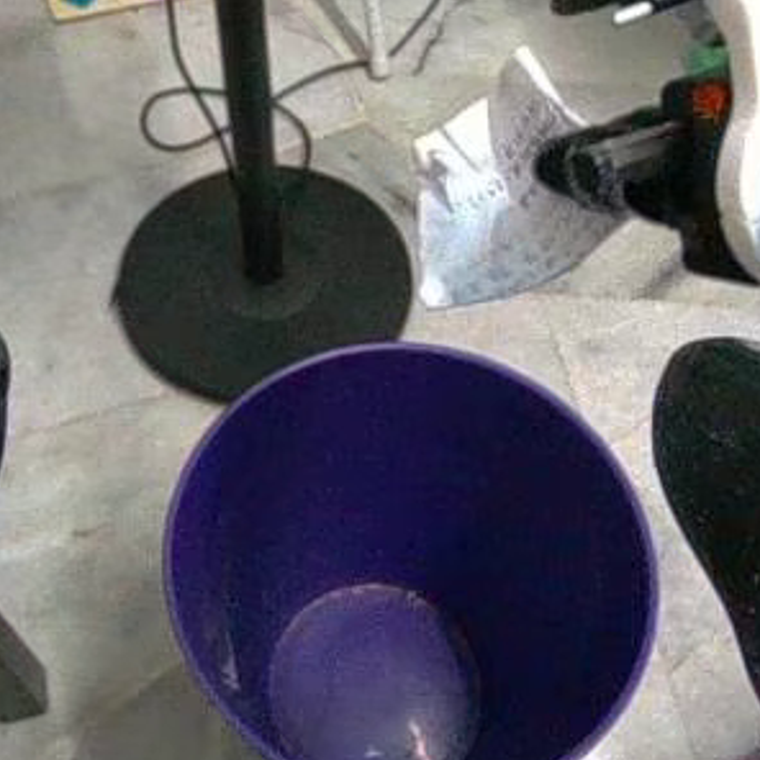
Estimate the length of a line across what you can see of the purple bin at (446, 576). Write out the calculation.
Physical span: about 26.8 cm
Endpoints: (165, 576), (653, 576)
Apparent span = 653 - 165 = 488 px
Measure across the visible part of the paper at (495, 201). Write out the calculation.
Physical span: about 7.0 cm
Endpoints: (440, 129), (552, 276)
Apparent span = sqrt((552 - 440)^2 + (276 - 129)^2) = 185 px
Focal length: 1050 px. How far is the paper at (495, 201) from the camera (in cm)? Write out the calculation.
Distance = focal length * physical span / apparent span = 1050 * 7.0 / 185 = 39.7 cm
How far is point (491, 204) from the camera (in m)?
0.38
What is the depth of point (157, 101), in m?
1.17
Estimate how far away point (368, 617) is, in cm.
83.6
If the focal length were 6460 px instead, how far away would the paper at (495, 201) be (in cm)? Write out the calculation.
Distance = focal length * physical span / apparent span = 6460 * 7.0 / 185 = 244.4 cm
